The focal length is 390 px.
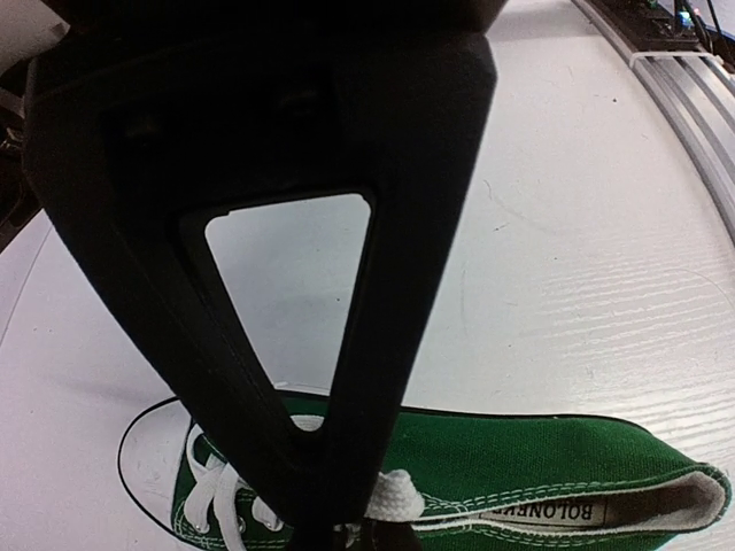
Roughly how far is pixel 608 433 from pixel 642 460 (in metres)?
0.020

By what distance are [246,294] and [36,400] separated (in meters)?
0.259

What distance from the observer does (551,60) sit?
0.278m

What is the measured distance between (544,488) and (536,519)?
0.113 feet

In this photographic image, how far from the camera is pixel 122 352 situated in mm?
259

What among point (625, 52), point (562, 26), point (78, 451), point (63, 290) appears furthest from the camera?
point (63, 290)

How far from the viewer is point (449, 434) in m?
0.131

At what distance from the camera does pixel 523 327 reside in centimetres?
17.8

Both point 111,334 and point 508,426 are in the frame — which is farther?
point 111,334

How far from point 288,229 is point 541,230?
16.3 centimetres

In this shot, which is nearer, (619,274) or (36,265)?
(619,274)

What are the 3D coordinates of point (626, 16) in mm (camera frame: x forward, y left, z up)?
(258, -258, 241)

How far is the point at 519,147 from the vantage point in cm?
23.8

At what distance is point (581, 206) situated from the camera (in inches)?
7.87

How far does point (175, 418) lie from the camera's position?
0.167 meters

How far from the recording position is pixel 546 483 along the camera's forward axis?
0.099 meters

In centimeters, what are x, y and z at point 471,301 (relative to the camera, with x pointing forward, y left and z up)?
(19.5, -5.9, -1.7)

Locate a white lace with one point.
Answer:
(402,497)
